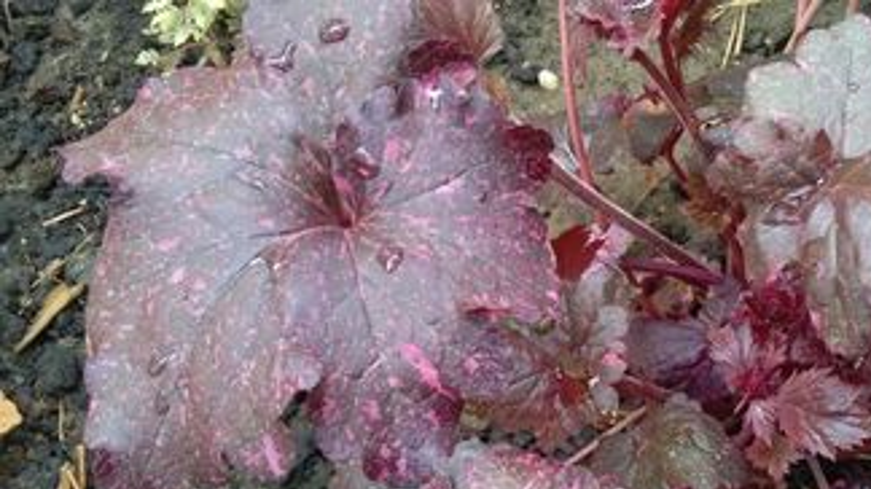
Query: What's the speckled leaf near (302, 275)'s width?
Result: approx. 9.4 cm
Query: Camera-to-speckled leaf near (302, 275) range?
Result: approx. 45.2 cm
